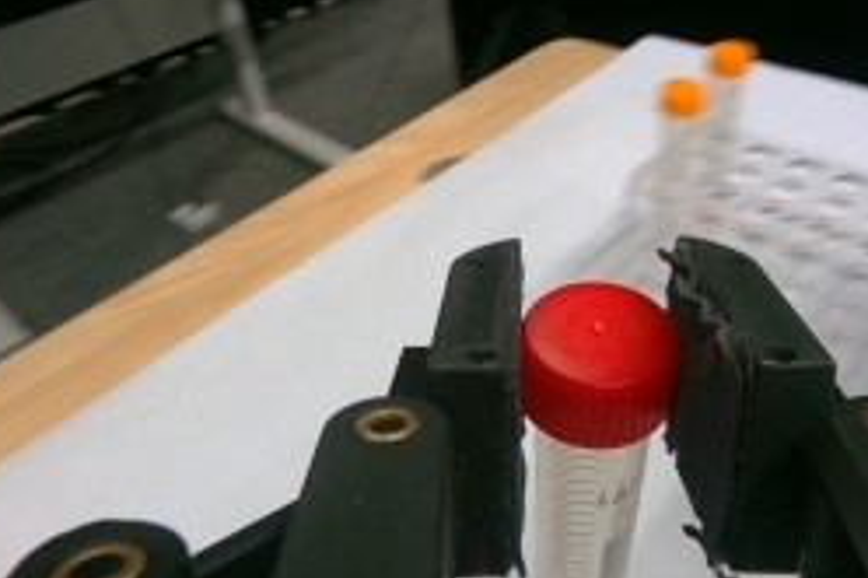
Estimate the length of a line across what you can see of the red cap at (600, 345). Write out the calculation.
Physical span ~ 2.1 cm
Opposite edges: (600, 285), (600, 446)
Span in the image = 446 - 285 = 161 px
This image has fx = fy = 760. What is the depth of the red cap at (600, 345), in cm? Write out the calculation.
Depth = focal length * physical span / span in the image = 760 * 2.1 / 161 = 9.9 cm
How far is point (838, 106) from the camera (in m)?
0.56
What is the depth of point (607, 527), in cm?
10.9
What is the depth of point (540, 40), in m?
1.64
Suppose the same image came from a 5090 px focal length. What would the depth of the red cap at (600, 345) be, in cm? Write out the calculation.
Depth = focal length * physical span / span in the image = 5090 * 2.1 / 161 = 66.4 cm
